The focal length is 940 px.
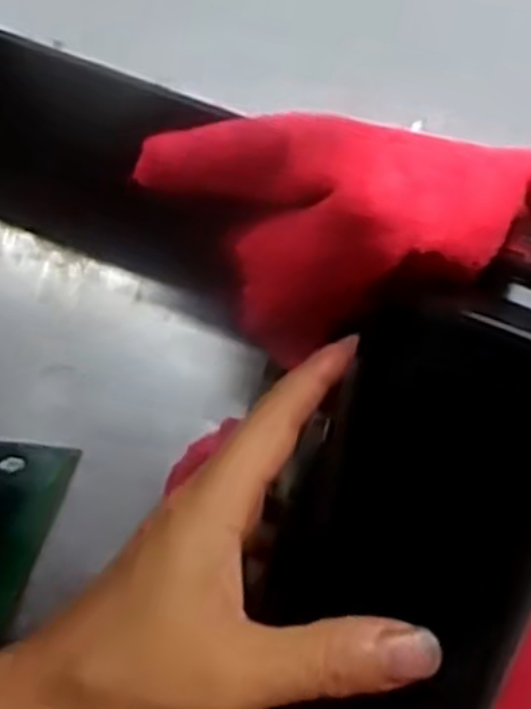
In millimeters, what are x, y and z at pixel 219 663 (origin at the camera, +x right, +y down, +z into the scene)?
(-13, 83, 258)

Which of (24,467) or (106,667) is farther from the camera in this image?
(24,467)

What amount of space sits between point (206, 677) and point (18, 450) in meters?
0.175

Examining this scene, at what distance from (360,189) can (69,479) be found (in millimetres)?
191

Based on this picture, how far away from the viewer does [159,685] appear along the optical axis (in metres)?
0.257

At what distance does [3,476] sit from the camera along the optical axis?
392 mm

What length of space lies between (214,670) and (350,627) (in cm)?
3.9

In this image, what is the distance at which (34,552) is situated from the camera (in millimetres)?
391

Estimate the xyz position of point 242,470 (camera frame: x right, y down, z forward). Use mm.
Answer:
(-7, 35, 286)

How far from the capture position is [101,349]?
0.412 meters

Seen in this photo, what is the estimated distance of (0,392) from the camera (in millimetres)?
406

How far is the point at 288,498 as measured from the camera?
31.1cm

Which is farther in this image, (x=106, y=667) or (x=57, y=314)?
(x=57, y=314)

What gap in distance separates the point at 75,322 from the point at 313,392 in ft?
0.487

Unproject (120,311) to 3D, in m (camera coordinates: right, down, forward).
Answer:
(-0.065, -0.019, 0.416)

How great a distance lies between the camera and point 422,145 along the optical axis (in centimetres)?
28.7

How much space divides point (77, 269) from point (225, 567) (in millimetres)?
191

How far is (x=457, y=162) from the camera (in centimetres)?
28.9

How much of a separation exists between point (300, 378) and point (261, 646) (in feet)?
0.282

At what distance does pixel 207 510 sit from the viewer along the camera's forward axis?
0.280 m
